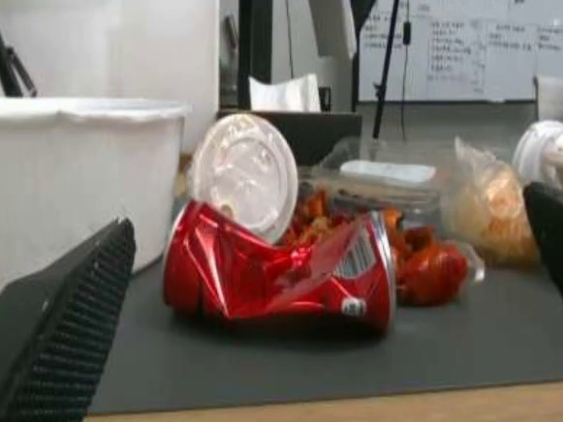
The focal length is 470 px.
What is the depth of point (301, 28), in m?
2.637
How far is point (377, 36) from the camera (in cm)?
266.2
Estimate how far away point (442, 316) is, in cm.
29.8
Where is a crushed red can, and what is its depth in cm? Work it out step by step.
Location: (227, 275)
Opposite edges: (164, 256), (393, 273)
Size in pixels = √((393 − 164)² + (273 − 256)²) = 230 px
Actual size ≈ 12.8 cm
Depth = focal length × actual size ÷ size in pixels = 470 × 12.8 ÷ 230 = 26.2 cm
